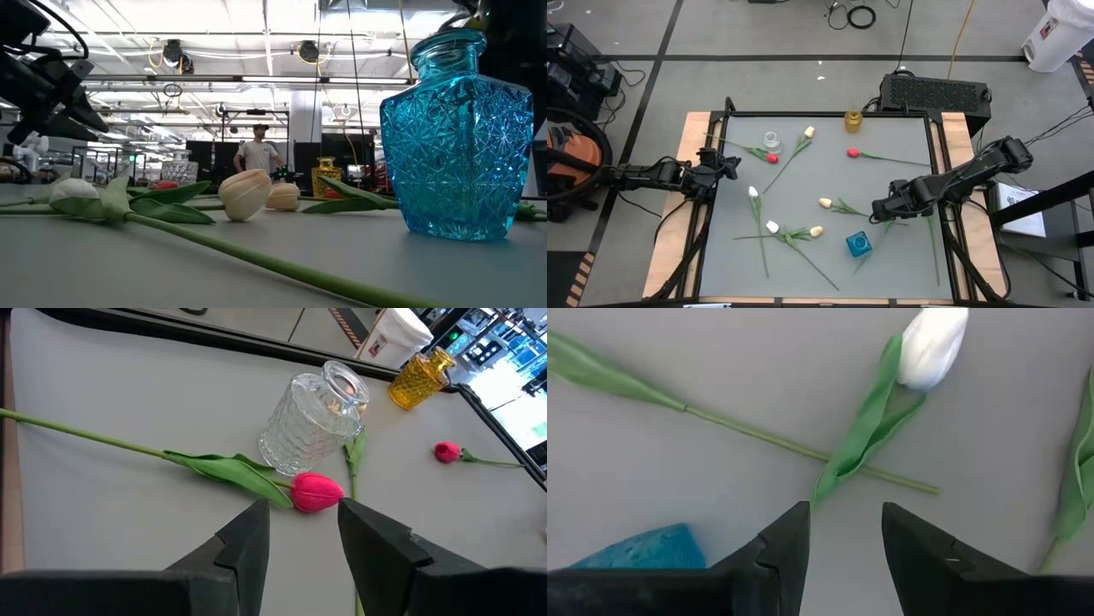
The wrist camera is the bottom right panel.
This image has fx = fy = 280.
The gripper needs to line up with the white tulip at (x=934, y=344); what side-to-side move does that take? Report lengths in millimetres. 44 to the right
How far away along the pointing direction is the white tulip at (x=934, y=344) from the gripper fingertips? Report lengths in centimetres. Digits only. 5.0
